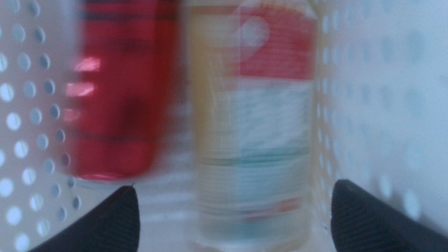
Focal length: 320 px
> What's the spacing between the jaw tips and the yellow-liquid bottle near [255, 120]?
About 3.1 inches.
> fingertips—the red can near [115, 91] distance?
Approximately 4.2 inches.
